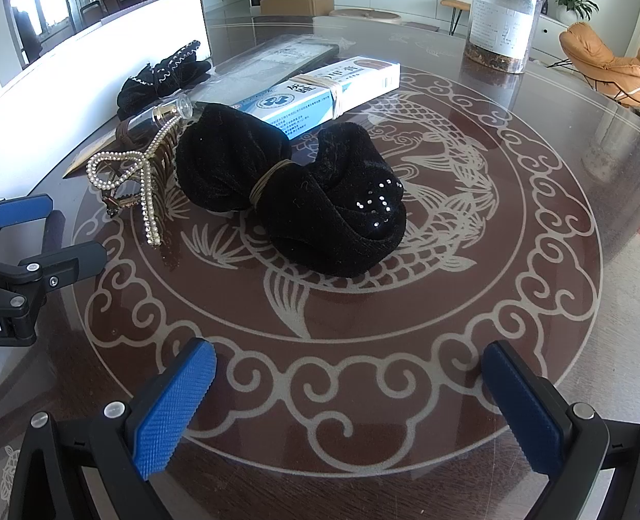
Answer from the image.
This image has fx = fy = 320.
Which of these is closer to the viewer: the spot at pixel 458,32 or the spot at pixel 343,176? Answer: Looks like the spot at pixel 343,176.
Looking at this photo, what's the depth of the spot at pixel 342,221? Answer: Roughly 11.6 centimetres.
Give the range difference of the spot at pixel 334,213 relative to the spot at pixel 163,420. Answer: Approximately 4.4 centimetres.
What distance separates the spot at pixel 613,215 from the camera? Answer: The depth is 14.6 centimetres.
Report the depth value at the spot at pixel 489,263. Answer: The depth is 13.5 centimetres.
